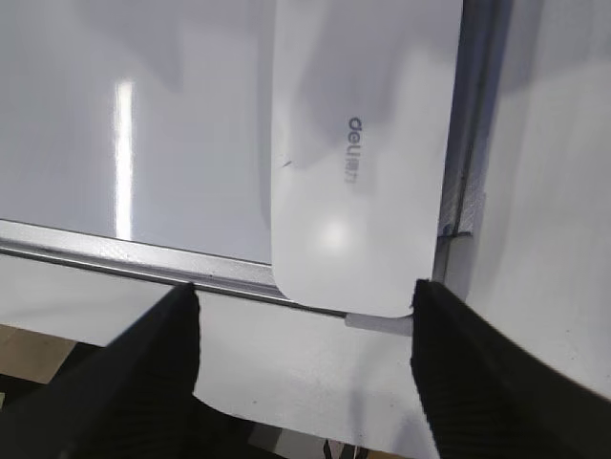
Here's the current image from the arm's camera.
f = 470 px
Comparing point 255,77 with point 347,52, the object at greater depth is point 255,77.
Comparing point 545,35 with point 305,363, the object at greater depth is point 305,363.
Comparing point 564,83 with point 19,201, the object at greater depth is point 19,201.
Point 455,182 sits 18.9 centimeters from the camera.
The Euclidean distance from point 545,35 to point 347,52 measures 8.1 centimeters.
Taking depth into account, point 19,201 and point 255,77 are 14.3 centimeters apart.
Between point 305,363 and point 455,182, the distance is 11.9 centimeters.
